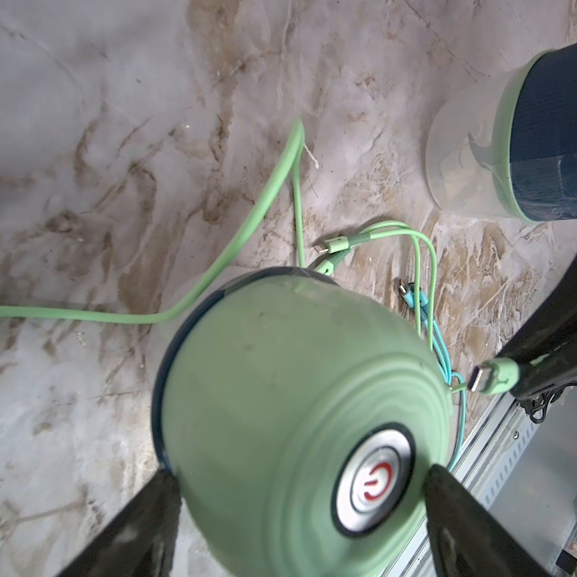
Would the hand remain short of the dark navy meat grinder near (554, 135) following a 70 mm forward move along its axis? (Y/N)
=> Y
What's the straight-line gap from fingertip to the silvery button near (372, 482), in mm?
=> 26 mm
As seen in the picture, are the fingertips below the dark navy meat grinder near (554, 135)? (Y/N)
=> Y
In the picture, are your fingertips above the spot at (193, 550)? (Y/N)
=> Y
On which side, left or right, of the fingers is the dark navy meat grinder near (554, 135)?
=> Right
